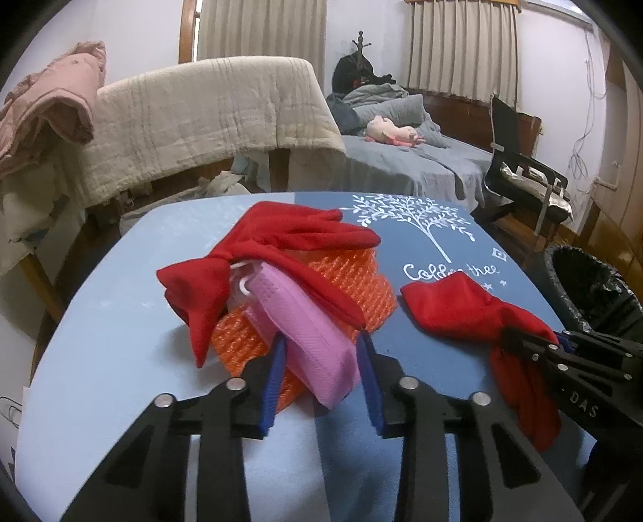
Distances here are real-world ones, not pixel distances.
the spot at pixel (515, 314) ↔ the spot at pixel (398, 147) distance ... 112.2 cm
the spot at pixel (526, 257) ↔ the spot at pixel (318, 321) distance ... 173.6 cm
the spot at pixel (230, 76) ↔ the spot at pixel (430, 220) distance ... 53.9 cm
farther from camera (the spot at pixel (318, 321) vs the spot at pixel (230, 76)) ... The spot at pixel (230, 76)
